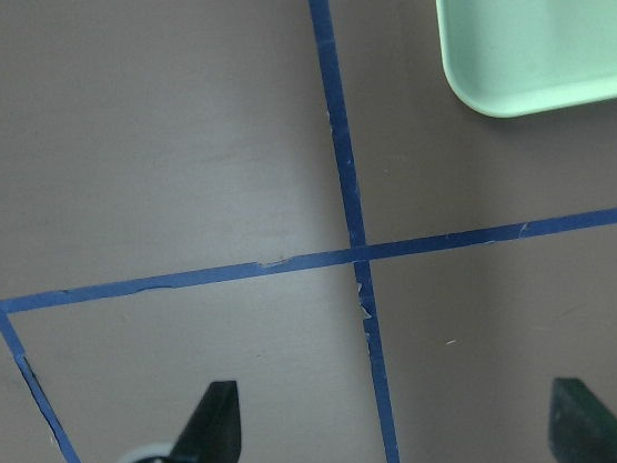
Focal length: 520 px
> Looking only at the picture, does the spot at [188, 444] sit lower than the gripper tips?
yes
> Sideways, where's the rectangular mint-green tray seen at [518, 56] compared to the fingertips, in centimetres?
7.0 centimetres right
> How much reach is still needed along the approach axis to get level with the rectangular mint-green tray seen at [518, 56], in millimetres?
about 140 millimetres
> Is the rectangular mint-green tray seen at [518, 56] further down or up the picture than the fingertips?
up
